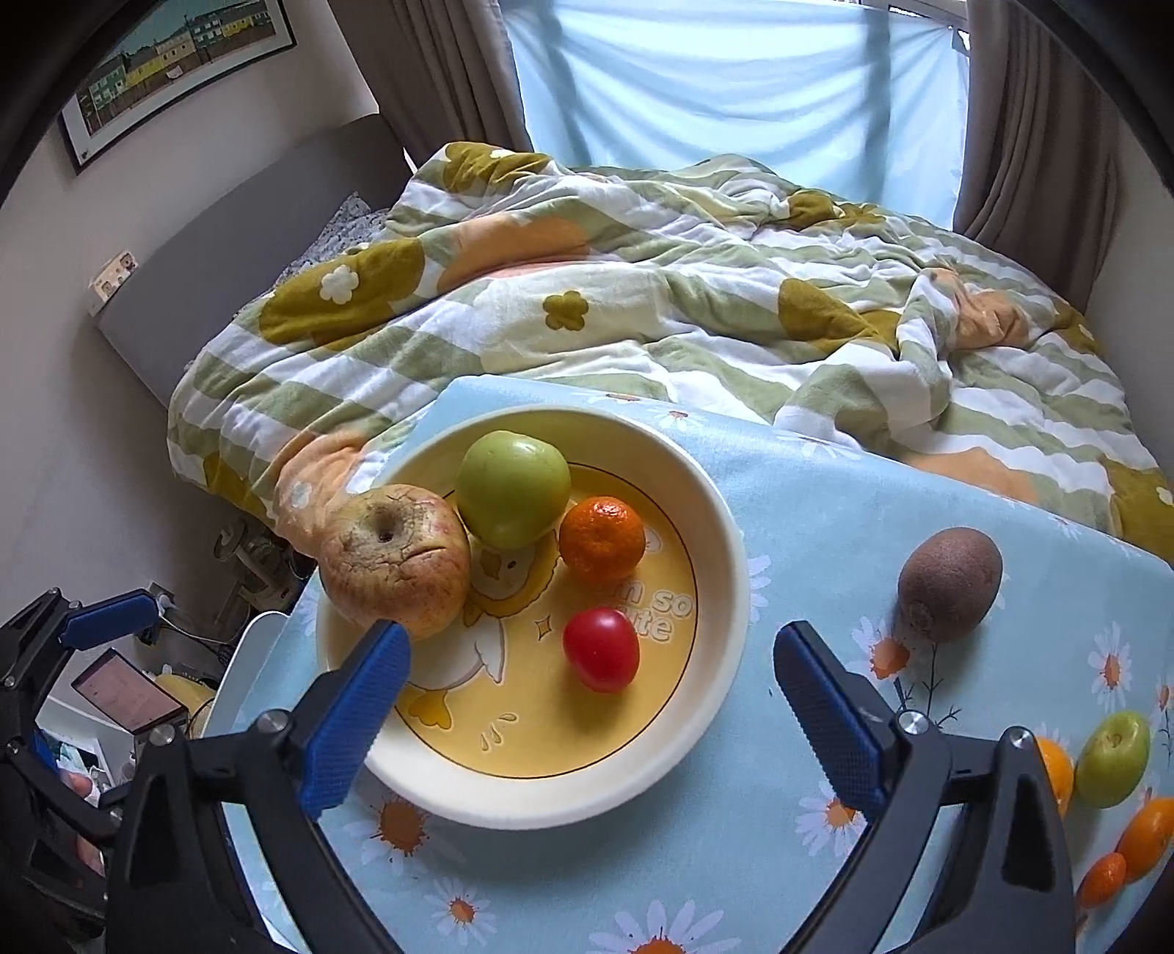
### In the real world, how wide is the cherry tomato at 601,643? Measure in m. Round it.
0.03 metres

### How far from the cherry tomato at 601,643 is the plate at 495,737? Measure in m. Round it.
0.07 metres

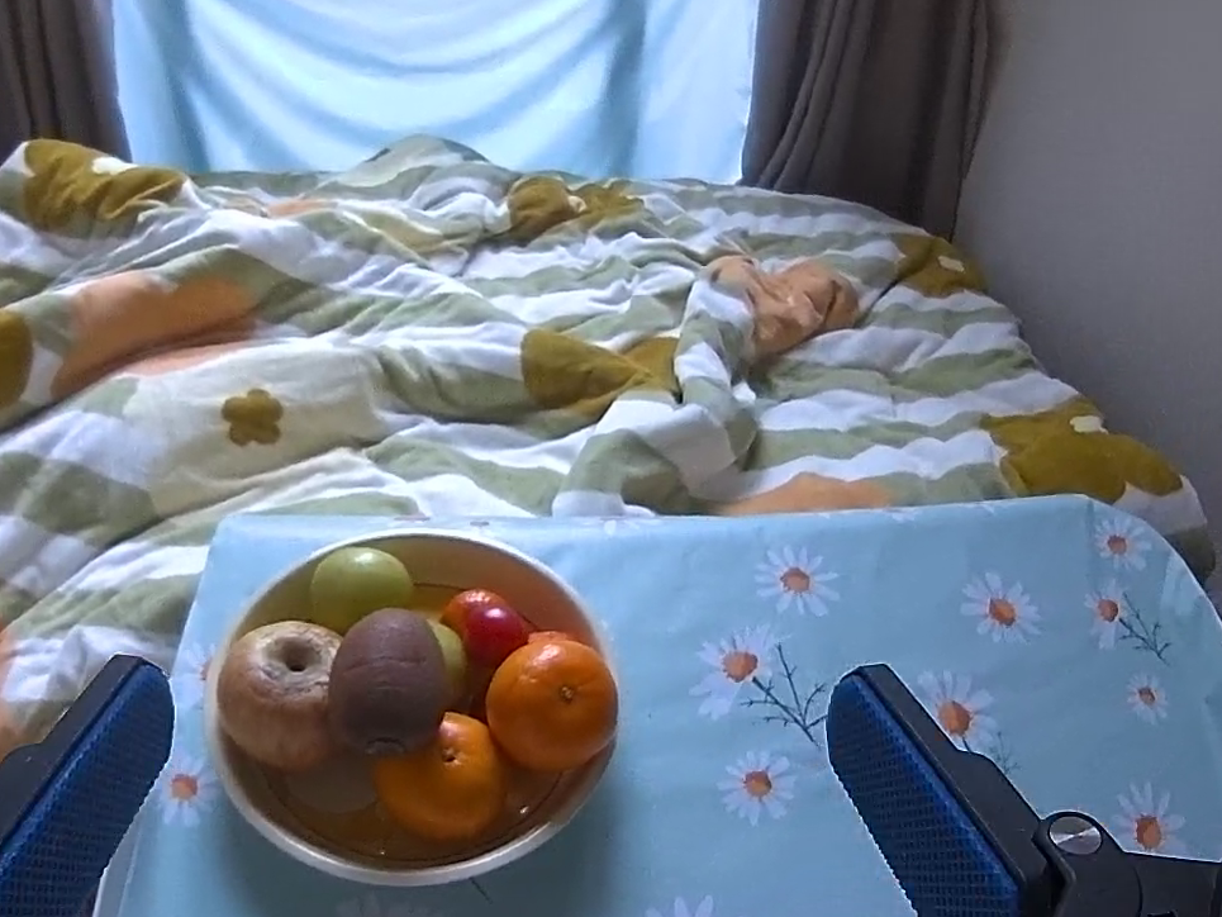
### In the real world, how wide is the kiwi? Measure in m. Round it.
0.05 metres

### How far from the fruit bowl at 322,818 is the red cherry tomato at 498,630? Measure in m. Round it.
0.13 metres

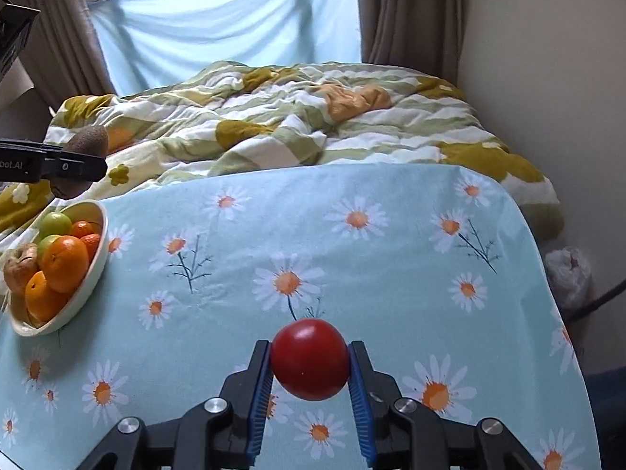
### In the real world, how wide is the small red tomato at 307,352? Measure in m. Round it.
0.03 metres

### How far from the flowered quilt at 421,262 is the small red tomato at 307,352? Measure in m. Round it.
0.19 metres

